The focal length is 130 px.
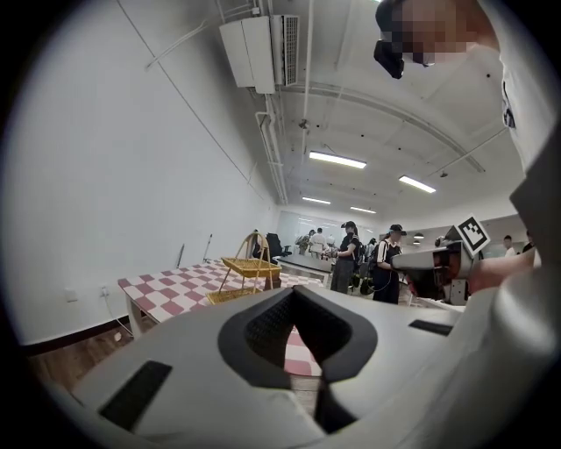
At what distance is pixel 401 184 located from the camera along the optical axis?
3556 millimetres

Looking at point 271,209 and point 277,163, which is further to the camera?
point 271,209

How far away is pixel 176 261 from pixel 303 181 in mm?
5085

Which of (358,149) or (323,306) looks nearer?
(323,306)

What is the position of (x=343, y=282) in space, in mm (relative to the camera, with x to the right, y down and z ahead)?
(921, 1086, 2098)

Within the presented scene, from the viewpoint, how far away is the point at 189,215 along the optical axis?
4.416ft

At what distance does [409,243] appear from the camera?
408.5 cm

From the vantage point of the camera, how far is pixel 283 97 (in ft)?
6.54

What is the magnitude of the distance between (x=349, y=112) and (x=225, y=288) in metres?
3.18

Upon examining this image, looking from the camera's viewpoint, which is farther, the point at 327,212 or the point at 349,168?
the point at 327,212

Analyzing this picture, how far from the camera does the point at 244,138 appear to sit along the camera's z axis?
219.0 cm

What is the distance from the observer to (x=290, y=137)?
311.9 centimetres

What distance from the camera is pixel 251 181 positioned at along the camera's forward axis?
2951mm

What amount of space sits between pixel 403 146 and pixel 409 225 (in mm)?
3009

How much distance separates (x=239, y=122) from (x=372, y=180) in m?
4.19

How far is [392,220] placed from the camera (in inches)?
181.68

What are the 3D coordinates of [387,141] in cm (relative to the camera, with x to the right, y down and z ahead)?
(221.8, -180.7, 233.7)
